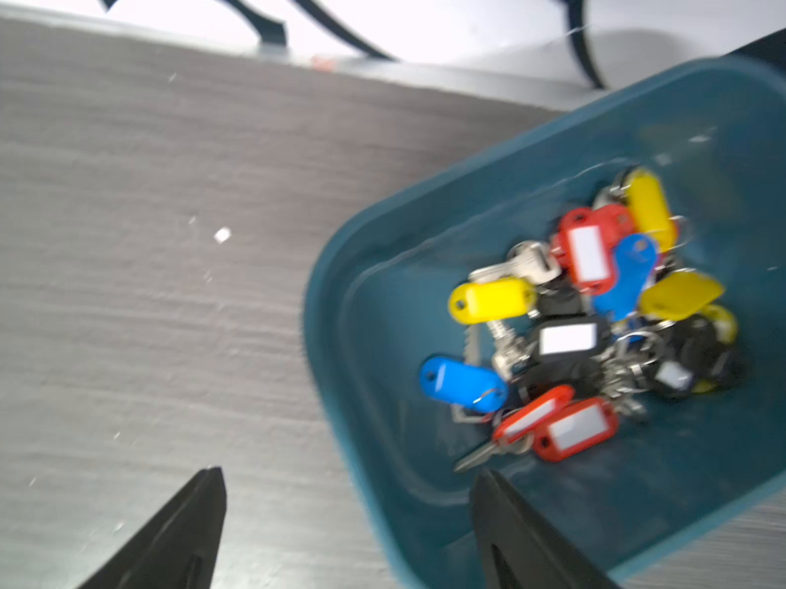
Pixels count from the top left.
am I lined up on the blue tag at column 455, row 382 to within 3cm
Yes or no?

No.

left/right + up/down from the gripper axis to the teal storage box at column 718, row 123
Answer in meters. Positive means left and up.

-0.192, 0.085

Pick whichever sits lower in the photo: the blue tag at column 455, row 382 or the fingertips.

The fingertips.

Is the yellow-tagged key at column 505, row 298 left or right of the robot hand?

right

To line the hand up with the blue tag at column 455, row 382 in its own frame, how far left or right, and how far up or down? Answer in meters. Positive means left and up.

-0.055, -0.042

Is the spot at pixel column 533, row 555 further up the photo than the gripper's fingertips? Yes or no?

No.

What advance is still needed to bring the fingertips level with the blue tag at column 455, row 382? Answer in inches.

3.5

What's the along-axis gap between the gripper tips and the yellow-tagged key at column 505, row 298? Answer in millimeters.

114

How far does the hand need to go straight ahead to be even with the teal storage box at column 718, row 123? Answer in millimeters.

137

